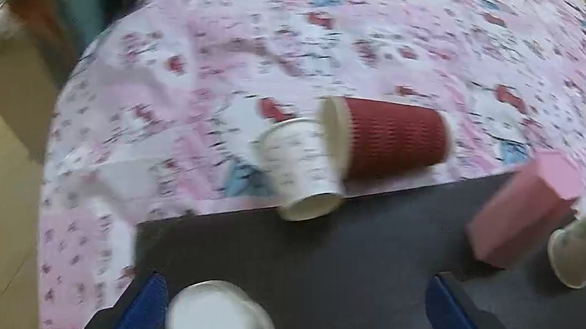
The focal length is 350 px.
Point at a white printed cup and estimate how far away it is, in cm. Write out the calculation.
Pixel: (297, 162)
Edge pixels: (283, 121), (316, 217)
Size in pixels = sqrt((316 - 283)^2 + (217 - 121)^2) = 102 px
Actual size: about 8.9 cm
Distance from the camera = focal length * actual size / size in pixels = 350 * 8.9 / 102 = 30.5 cm
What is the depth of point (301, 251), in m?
0.305
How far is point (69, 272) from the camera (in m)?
0.290
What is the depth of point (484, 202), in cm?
33.8
